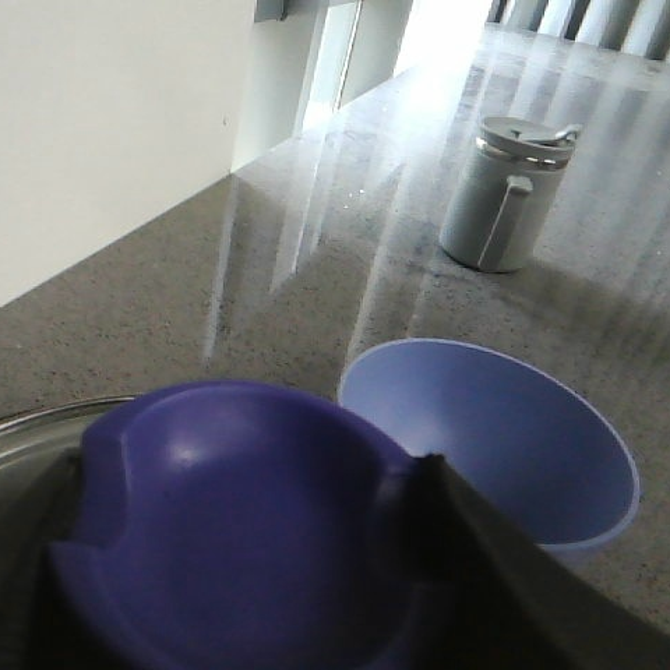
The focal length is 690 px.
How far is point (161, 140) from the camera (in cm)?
58.1
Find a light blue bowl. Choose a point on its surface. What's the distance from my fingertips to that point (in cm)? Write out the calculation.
Where the fingertips would meet: at (252, 502), depth ≈ 11.6 cm
Light blue bowl: at (531, 445), depth ≈ 40.5 cm
Ahead = object depth − fingertip depth = 40.5 − 11.6 = 28.9 cm
Right of the fingertips ≈ 16.2 cm
Down from the fingertips ≈ 4.8 cm
Total distance = √(ahead² + right² + down²) = √(28.9² + 16.2² + 4.8²) = 33.5 cm
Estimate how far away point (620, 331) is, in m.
0.594
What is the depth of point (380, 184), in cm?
79.9
